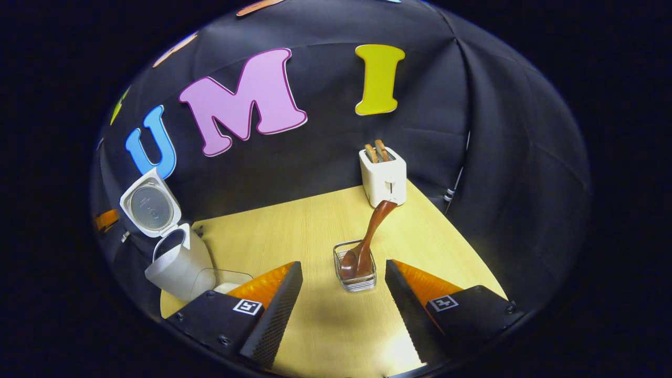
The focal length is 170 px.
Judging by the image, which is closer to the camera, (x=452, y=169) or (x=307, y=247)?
(x=307, y=247)

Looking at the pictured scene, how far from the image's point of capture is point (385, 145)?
61.2 centimetres

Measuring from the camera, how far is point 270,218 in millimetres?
612

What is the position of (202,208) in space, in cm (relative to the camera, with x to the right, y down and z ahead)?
(-60.8, 7.5, 58.9)

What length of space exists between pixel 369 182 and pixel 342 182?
0.186 metres

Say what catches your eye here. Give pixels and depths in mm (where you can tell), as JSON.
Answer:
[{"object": "white toaster", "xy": [384, 176], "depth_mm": 472}, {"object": "cooker", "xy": [176, 260]}, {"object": "wire chopstick holder", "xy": [356, 268]}, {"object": "brown wooden spoon", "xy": [367, 242], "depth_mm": 303}, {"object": "clear container", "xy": [223, 281]}]

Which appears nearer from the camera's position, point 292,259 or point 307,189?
point 292,259

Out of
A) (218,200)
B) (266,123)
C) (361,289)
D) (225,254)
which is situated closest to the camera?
(361,289)

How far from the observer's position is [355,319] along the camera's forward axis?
0.826 feet

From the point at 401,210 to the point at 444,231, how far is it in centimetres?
16.4

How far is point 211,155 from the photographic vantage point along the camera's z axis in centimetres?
42.5

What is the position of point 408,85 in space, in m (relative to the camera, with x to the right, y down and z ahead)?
(0.243, -0.413, 0.420)

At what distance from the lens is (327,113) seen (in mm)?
458

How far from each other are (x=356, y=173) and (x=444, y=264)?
1.620 ft

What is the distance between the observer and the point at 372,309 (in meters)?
0.267

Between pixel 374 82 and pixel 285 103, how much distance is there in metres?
0.272

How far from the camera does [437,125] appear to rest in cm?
51.3

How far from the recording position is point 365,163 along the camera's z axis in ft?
1.703
